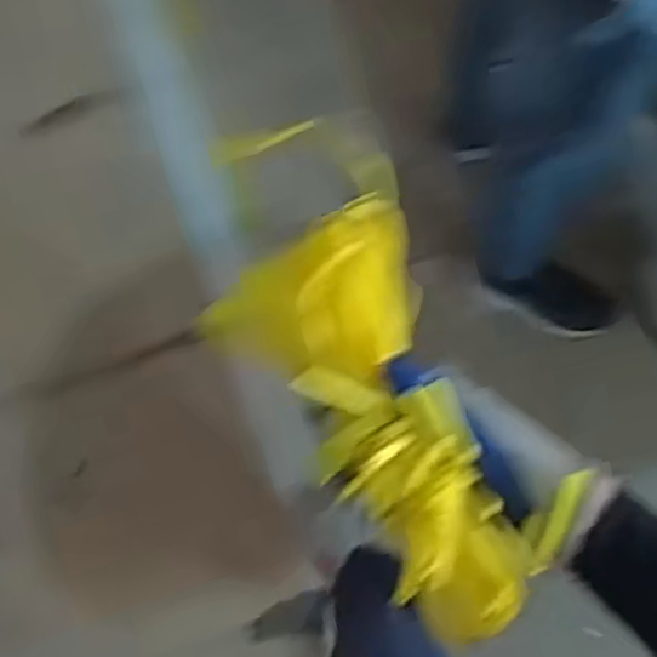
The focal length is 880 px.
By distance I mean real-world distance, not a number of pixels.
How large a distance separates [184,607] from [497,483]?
3.276 feet

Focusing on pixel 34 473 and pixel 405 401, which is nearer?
pixel 405 401

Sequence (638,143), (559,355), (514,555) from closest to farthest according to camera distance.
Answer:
(514,555), (638,143), (559,355)

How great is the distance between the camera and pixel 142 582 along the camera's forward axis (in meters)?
1.37

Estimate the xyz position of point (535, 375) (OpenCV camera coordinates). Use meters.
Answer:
(0.331, 0.075, 1.380)

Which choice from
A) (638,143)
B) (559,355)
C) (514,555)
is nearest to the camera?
(514,555)

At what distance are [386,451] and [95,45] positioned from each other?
3.715ft

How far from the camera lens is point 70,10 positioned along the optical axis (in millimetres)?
1387

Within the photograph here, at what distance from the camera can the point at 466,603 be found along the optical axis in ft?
1.49

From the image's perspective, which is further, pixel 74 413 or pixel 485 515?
pixel 74 413

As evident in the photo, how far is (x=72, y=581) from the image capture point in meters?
1.36

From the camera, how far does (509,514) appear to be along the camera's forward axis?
0.48 m

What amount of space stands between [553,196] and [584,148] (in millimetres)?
84

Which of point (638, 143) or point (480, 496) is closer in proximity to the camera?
point (480, 496)

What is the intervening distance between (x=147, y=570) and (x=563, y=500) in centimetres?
103.1

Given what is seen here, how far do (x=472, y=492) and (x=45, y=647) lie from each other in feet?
3.47

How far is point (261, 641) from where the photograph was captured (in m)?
1.32

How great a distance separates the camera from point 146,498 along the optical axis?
4.645 ft

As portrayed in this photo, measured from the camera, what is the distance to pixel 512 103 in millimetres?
1262

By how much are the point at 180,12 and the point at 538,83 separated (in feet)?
2.01

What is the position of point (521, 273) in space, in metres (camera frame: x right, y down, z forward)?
(0.301, -0.084, 1.353)

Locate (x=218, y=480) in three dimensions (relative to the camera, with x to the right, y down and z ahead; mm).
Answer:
(-175, 246, 1416)

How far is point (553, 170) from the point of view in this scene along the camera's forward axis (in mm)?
1287
